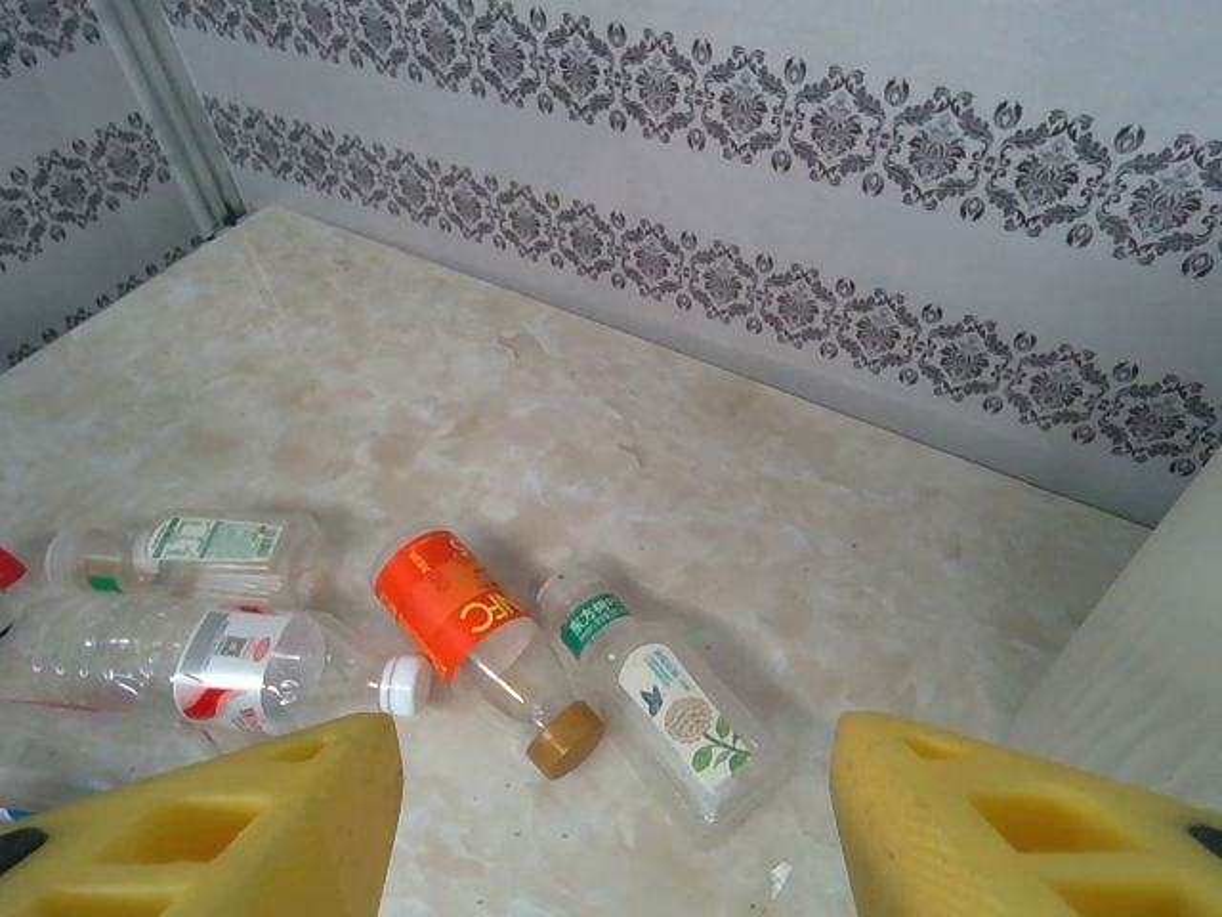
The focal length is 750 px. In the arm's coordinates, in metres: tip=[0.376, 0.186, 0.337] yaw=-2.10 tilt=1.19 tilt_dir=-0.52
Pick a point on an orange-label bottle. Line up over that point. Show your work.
Orange-label bottle: pixel (451, 608)
Where the gripper would land: below the image
Offset right in the image ~ -0.094 m
Offset up in the image ~ 0.181 m
Image right, in the arm's axes = (cos(yaw), sin(yaw)) = (cos(-2.10), sin(-2.10)) = (-0.505, -0.863)
Image up, in the arm's axes = (-sin(yaw), cos(yaw)) = (0.863, -0.505)
Move = offset right * image right + offset up * image up = -0.094 * (-0.505, -0.863) + 0.181 * (0.863, -0.505) = (0.204, -0.010) m
New position = tip + move = (0.376, 0.186) + (0.204, -0.010) = (0.580, 0.176) m
Length of the move = sqrt(0.204**2 + (-0.010)**2) = 0.204 m
Already lined up (within 0.02 m)? 0.204 >= 0.02, so no
